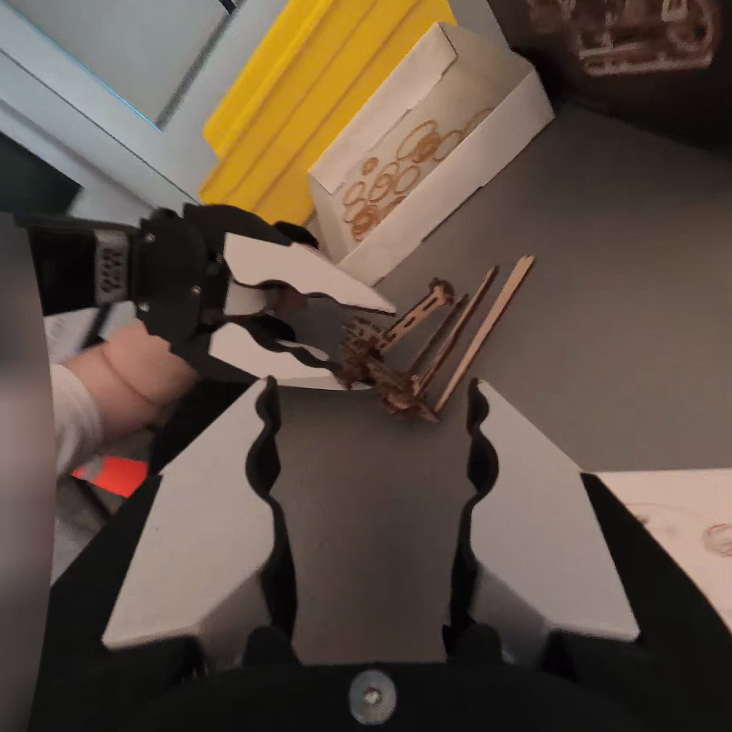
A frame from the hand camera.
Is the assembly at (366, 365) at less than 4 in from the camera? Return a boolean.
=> false
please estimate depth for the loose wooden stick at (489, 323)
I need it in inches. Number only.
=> 9.1
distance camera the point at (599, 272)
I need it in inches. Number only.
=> 7.9
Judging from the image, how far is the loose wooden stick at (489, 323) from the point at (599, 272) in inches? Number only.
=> 2.2
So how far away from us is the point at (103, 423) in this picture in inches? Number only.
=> 17.2
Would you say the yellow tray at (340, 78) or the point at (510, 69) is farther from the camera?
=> yellow tray at (340, 78)
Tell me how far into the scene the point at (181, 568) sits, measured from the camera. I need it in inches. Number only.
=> 2.7
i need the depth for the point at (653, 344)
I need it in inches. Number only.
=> 6.6
